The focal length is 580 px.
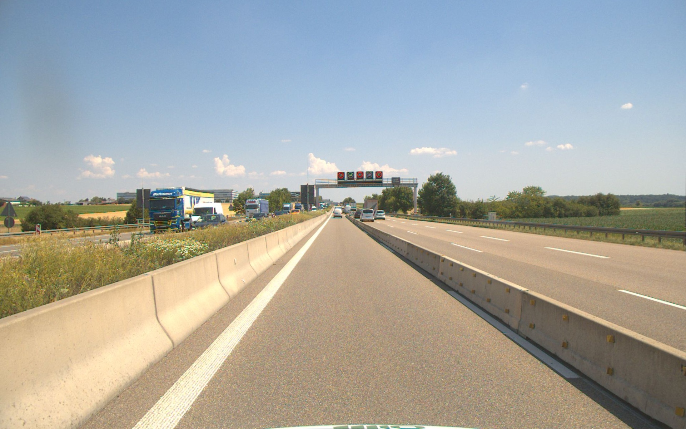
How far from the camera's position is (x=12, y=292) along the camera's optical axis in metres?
5.39

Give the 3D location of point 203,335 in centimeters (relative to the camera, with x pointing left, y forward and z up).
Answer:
(180, 718, -147)

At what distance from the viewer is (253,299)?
10172mm

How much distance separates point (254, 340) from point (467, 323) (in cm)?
306

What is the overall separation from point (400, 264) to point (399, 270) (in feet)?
5.90

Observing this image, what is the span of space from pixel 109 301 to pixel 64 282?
129cm

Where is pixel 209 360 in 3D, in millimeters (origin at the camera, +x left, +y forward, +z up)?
(1444, 5972, -1471)

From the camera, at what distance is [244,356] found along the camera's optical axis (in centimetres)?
609

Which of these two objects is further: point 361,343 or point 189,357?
point 361,343

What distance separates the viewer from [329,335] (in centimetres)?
727

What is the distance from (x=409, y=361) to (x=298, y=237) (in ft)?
77.9

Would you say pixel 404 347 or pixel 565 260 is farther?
pixel 565 260

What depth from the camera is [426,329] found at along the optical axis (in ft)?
25.2

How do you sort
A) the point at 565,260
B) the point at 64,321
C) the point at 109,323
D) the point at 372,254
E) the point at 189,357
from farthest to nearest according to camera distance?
the point at 372,254 > the point at 565,260 > the point at 189,357 > the point at 109,323 > the point at 64,321

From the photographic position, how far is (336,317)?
336 inches

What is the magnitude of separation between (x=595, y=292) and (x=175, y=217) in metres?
44.8

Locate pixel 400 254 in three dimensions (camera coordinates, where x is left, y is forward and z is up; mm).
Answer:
(-1877, 20982, -1507)

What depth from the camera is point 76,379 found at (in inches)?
169

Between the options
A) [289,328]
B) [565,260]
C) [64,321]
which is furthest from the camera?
[565,260]

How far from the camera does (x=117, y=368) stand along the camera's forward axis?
4.95 m

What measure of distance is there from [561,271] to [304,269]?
22.5 ft

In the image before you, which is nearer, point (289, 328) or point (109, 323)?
point (109, 323)

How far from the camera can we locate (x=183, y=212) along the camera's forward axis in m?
52.9
